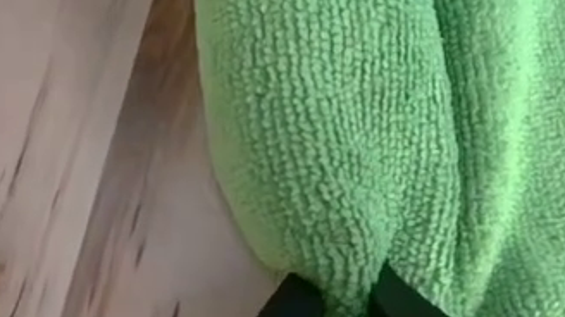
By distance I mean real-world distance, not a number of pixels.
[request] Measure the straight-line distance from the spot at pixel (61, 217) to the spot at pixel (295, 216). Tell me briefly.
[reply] Best guess: 4.0 cm.
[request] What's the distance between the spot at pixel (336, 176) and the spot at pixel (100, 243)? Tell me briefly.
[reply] Approximately 4.2 cm.
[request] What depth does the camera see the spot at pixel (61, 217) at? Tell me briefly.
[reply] It's about 9.5 cm away.
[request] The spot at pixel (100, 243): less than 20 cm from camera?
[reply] yes
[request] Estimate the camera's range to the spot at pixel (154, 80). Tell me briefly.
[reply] The depth is 10.2 cm.
